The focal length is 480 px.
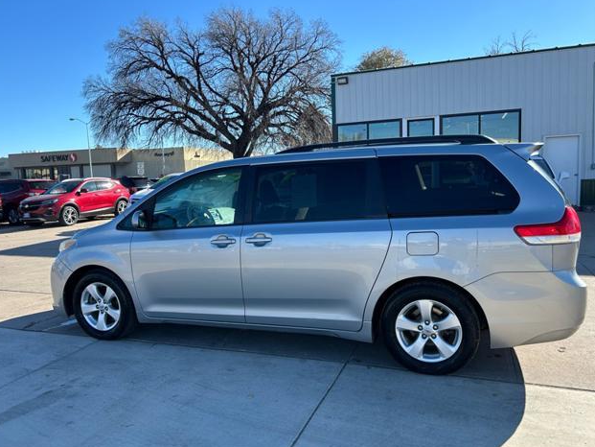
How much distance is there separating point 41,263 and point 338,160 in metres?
7.98

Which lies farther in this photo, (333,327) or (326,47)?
(326,47)

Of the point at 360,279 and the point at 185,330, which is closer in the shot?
the point at 360,279

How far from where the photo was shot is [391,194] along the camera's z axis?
3856 millimetres

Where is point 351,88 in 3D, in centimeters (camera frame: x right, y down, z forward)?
(189, -473, 1677)

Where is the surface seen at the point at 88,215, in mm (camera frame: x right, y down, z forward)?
(-7790, -305, 17773)

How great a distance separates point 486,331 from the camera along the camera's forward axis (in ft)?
14.5

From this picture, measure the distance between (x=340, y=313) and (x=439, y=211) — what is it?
1.14 meters

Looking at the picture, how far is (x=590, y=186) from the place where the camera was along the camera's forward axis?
14830 millimetres

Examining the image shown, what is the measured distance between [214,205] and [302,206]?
0.94 m

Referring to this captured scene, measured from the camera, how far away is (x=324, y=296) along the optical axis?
13.0ft

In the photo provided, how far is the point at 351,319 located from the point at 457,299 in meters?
0.85

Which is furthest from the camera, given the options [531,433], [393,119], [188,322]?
[393,119]

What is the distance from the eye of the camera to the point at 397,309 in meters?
3.79

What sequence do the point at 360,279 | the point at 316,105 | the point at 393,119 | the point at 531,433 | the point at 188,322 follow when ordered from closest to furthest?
the point at 531,433 < the point at 360,279 < the point at 188,322 < the point at 393,119 < the point at 316,105

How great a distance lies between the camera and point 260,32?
32217 millimetres

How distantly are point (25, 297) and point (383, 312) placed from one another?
17.9 ft

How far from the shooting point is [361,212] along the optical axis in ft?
12.7

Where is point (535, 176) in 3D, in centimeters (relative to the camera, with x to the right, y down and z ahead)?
(178, -35, 358)

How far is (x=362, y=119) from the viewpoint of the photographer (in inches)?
659

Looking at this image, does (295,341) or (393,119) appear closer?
(295,341)

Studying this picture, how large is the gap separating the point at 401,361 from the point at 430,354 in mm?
234

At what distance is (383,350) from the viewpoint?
439cm
